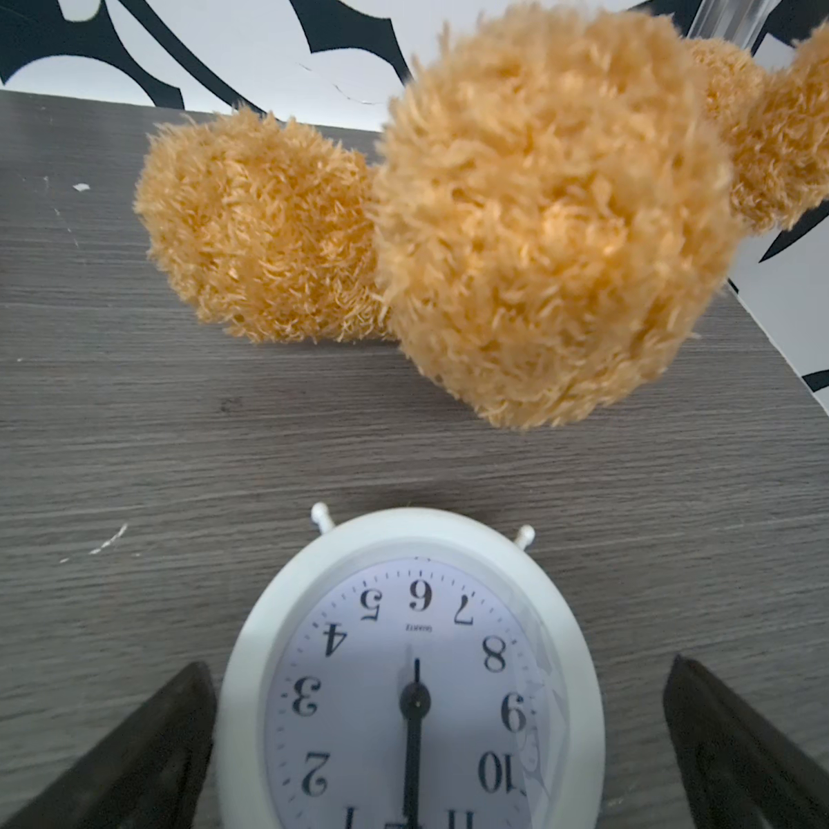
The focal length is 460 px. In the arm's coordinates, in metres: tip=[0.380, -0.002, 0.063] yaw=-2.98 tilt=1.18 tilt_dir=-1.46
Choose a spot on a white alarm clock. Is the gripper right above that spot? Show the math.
White alarm clock: at (394, 606)
Where the gripper would land: (432, 699)
Offset right in the picture ≈ -0.010 m
Offset up in the picture ≈ 0.019 m
Picture right, in the arm's axes = (cos(yaw), sin(yaw)) = (cos(-2.98), sin(-2.98)) = (-0.987, -0.161)
Picture up, in the arm's axes = (-sin(yaw), cos(yaw)) = (0.161, -0.987)
Move = offset right × picture right + offset up × picture up = -0.010 × (-0.987, -0.161) + 0.019 × (0.161, -0.987) = (0.013, -0.017) m
New position = tip + move = (0.380, -0.002) + (0.013, -0.017) = (0.393, -0.019) m
Distance to move = √(0.013² + (-0.017)²) = 0.021 m
Lined up (within 0.02 m)? 0.021 ≥ 0.02, so no
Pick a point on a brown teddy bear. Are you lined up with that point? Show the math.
Brown teddy bear: at (592, 148)
Where the gripper would land: (432, 699)
Offset right in the picture ≈ 0.013 m
Offset up in the picture ≈ 0.048 m
Picture right, in the arm's axes = (cos(yaw), sin(yaw)) = (cos(-2.98), sin(-2.98)) = (-0.987, -0.161)
Picture up, in the arm's axes = (-sin(yaw), cos(yaw)) = (0.161, -0.987)
Move = offset right × picture right + offset up × picture up = 0.013 × (-0.987, -0.161) + 0.048 × (0.161, -0.987) = (-0.005, -0.049) m
New position = tip + move = (0.380, -0.002) + (-0.005, -0.049) = (0.375, -0.051) m
Distance to move = √((-0.005)² + (-0.049)²) = 0.049 m
Lined up (within 0.02 m)? 0.049 ≥ 0.02, so no
